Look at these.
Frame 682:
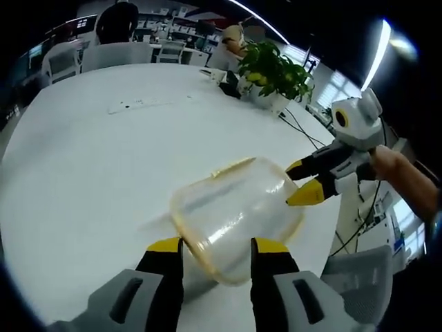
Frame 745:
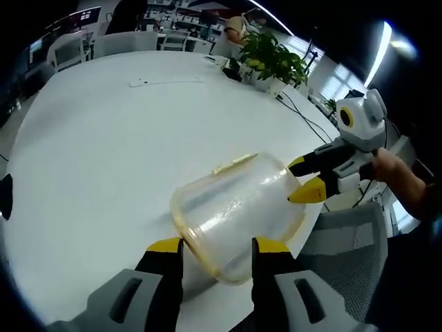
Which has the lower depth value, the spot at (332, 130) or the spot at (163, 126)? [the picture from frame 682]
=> The spot at (163, 126)
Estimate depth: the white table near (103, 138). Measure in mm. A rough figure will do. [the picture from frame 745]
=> 203 mm
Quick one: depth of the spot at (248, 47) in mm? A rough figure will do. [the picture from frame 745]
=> 539 mm
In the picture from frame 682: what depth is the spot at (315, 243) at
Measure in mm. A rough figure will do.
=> 238 mm
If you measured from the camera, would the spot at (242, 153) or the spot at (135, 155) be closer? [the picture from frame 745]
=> The spot at (135, 155)
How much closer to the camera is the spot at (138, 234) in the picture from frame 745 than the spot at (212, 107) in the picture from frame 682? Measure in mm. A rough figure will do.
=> 289 mm
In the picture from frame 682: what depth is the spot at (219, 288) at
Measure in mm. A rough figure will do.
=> 141 mm
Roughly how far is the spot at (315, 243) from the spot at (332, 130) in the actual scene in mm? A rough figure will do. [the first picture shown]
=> 2805 mm
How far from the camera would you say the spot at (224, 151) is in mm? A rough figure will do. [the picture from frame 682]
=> 312 mm
